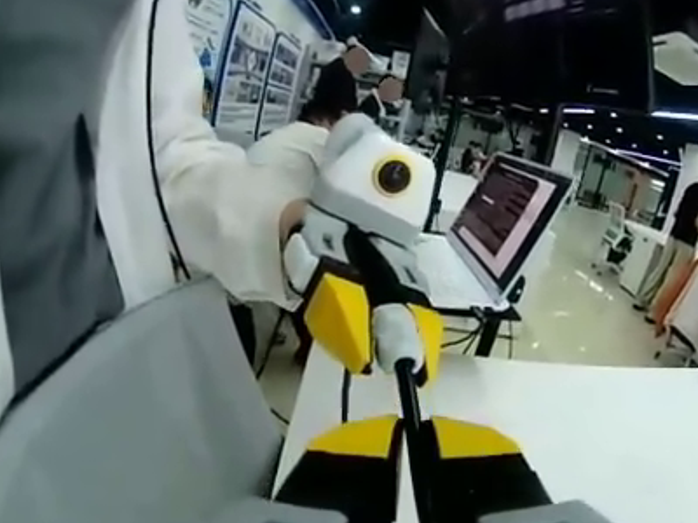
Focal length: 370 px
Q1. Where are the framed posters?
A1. The framed posters are on the wall at the upper left.

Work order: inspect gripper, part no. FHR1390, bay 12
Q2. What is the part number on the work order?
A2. FHR1390

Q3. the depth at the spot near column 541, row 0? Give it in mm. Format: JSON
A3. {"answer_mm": 422}

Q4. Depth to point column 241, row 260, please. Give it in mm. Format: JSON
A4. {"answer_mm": 306}

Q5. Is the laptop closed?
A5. No, the laptop is open.

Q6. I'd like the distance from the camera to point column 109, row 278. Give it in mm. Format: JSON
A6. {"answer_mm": 255}

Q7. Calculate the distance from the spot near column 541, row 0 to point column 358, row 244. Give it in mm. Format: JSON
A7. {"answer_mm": 545}

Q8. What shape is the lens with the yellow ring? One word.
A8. Round

